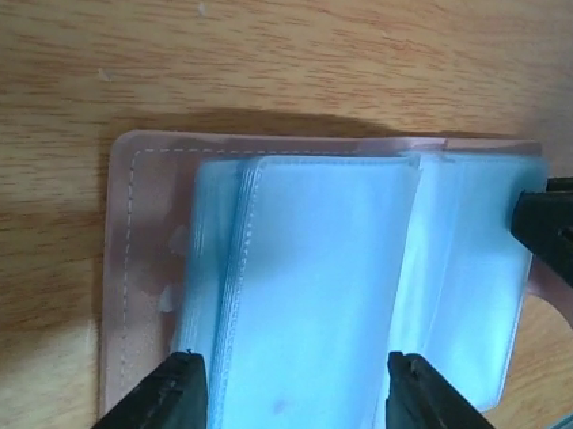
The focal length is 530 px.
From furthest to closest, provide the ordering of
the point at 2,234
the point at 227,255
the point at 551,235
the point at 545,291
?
the point at 545,291
the point at 551,235
the point at 227,255
the point at 2,234

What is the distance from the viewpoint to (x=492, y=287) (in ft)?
0.599

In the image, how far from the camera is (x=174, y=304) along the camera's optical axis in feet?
0.384

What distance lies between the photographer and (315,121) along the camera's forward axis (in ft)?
0.422

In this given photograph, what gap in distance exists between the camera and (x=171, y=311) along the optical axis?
11.7cm

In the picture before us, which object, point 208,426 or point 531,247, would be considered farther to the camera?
point 531,247

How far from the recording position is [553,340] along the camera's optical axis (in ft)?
0.831

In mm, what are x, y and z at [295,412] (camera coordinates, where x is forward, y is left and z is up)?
(137, -2, -50)

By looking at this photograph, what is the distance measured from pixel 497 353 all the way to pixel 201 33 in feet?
0.511

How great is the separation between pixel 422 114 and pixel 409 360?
84 mm

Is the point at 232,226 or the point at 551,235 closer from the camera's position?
the point at 232,226

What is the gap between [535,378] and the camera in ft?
0.831

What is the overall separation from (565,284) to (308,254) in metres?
0.113

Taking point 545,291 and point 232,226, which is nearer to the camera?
point 232,226

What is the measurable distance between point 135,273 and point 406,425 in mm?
60

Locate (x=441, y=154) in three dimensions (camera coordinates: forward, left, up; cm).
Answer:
(15.5, -4.6, 1.8)

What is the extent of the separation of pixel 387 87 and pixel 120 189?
0.247ft

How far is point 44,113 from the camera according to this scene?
0.092 metres

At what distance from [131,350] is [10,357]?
0.077ft

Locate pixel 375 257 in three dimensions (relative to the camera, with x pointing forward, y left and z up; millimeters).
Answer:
(138, -23, -11)

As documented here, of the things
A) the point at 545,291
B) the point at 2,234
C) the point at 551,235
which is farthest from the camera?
the point at 545,291

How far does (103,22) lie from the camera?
0.306 ft

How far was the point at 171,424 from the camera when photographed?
78 mm
